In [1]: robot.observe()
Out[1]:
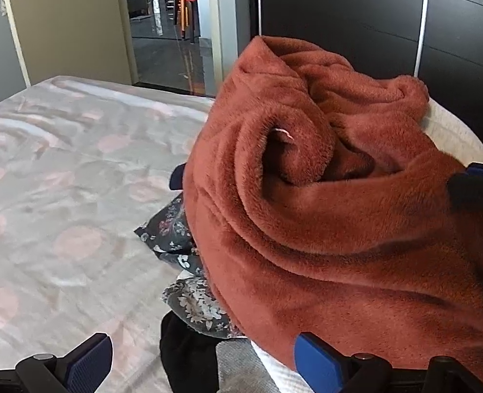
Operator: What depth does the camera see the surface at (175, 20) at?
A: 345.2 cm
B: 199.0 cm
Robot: A
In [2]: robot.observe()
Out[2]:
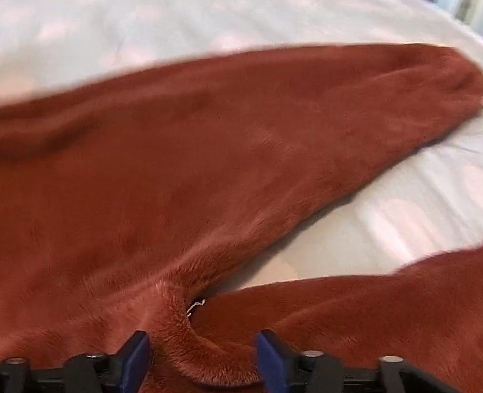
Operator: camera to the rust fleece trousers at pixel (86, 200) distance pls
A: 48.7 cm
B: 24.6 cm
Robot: B
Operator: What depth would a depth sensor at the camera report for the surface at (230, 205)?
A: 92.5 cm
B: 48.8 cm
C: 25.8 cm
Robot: C
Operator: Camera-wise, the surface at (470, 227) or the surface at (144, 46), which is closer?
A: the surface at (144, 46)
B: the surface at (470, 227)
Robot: B
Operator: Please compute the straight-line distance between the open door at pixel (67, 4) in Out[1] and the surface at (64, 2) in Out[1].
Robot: 1.7 cm
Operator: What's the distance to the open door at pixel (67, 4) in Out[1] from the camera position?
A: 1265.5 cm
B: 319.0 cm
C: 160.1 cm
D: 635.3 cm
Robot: C
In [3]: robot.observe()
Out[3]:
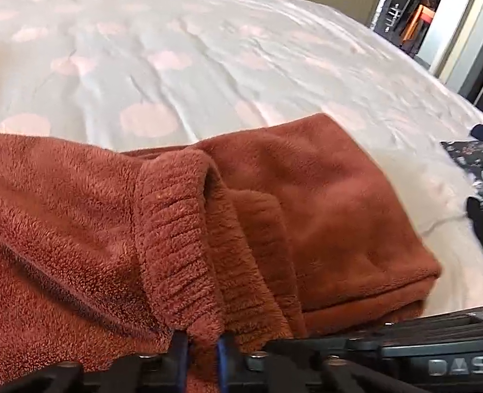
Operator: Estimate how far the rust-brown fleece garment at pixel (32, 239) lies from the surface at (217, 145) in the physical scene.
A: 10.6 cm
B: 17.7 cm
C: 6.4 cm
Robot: B
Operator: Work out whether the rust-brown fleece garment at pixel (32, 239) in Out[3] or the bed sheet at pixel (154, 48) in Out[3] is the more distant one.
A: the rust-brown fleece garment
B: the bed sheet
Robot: B
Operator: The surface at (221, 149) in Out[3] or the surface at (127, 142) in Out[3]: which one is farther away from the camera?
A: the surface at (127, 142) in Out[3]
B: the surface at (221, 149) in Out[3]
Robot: A
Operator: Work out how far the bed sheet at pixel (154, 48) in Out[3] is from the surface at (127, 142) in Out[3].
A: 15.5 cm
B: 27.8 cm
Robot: B
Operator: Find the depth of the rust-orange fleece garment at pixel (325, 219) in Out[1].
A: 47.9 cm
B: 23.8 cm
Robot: B
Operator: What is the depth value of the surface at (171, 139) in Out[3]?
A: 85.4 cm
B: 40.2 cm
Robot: B
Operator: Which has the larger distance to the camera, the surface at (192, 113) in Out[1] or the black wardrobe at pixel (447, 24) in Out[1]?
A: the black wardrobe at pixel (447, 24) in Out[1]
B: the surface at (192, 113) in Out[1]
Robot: A
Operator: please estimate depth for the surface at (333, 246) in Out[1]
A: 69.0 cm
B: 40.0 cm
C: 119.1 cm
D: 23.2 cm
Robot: D
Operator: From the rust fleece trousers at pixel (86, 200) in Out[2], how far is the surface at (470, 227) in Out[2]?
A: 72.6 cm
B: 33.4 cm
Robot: B
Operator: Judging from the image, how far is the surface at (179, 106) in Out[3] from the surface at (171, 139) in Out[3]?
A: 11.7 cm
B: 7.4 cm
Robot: B
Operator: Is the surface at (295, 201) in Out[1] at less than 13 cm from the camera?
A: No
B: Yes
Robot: A
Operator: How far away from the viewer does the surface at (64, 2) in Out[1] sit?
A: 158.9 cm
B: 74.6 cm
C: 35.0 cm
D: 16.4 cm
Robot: A
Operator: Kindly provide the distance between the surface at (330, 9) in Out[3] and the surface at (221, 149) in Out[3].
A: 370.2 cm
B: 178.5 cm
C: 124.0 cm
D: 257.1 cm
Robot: C
